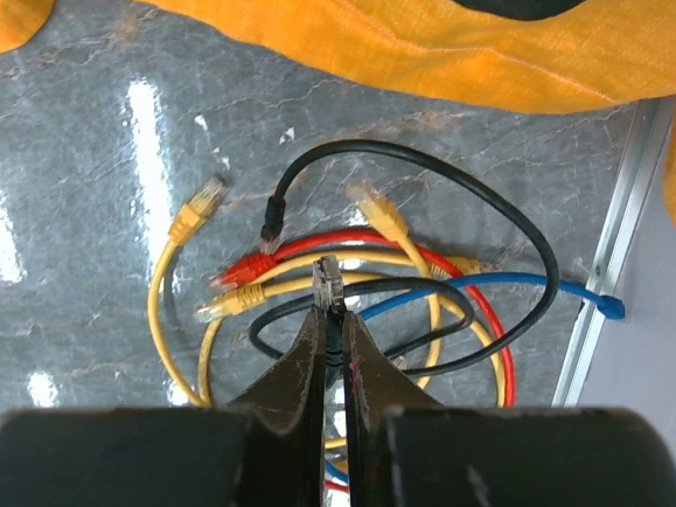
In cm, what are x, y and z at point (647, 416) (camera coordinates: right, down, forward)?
(18.9, 9.9, 27.2)

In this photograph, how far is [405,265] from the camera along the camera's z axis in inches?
10.91

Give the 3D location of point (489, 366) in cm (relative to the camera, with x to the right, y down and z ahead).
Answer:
(10.2, 7.6, 30.3)

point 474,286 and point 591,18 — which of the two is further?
point 474,286

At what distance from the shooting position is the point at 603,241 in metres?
0.268

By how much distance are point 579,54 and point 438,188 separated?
9.7 cm

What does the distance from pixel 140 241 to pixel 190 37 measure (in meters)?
0.121

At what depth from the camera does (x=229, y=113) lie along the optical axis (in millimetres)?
248

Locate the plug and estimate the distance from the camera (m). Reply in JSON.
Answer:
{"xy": [326, 279], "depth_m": 0.143}

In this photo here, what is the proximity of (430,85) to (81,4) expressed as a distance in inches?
7.09

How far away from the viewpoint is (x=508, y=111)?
0.241 meters

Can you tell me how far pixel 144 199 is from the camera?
0.880 ft

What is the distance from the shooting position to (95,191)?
268 mm

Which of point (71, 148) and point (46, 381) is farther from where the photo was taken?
point (46, 381)

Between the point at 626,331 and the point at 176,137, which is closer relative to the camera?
the point at 176,137

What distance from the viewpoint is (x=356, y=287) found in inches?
10.74

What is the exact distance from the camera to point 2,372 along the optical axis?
12.65 inches

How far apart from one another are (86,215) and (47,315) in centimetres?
8.2
